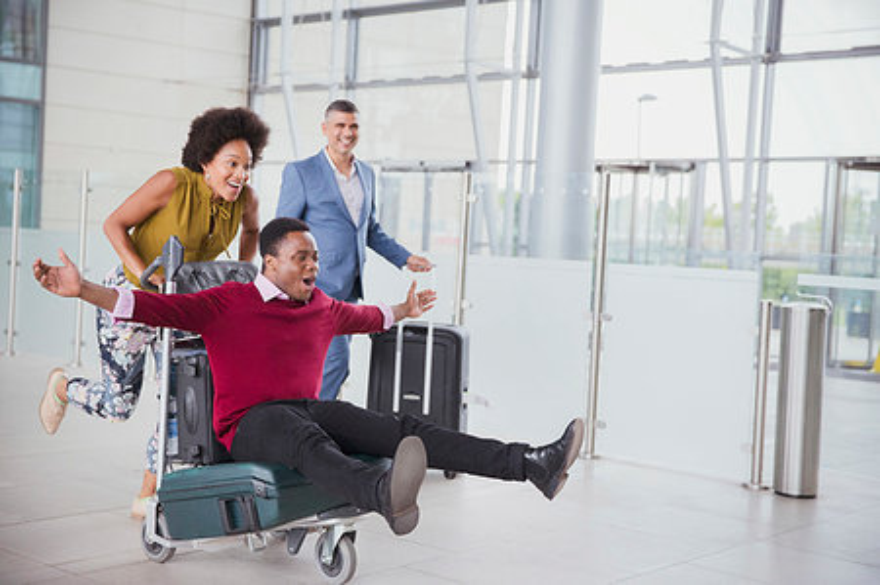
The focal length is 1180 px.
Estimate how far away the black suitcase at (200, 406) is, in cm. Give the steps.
Opposite edges: (199, 349), (200, 465)
Actual size ≈ 34.6 cm
Size in the image = √((200 − 199)² + (465 − 349)²) = 116 px
Distance from the camera = focal length × actual size / size in the image = 1180 × 34.6 / 116 = 352.0 cm
